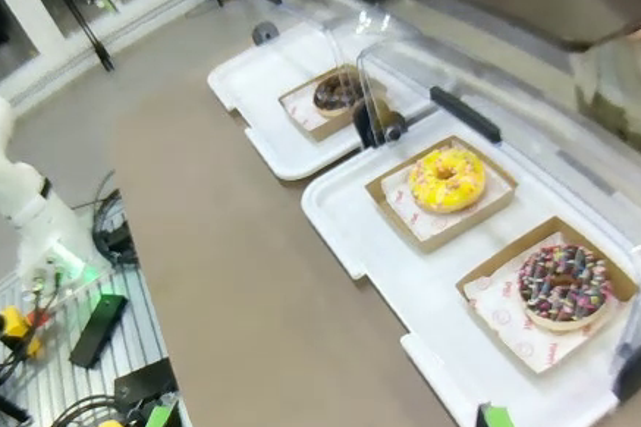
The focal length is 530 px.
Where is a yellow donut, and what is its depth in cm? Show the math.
Location: (448, 178)
Edges: (409, 180), (484, 180)
Size in the image = 484 − 409 = 75 px
Real size ≈ 9.2 cm
Distance = focal length × real size ÷ size in the image = 530 × 9.2 ÷ 75 = 65.0 cm
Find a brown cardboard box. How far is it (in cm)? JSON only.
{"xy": [373, 188], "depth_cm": 65.7}
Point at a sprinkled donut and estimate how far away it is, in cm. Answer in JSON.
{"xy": [562, 279], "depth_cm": 47.4}
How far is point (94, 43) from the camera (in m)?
3.741
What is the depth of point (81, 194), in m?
2.663
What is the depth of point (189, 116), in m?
1.001
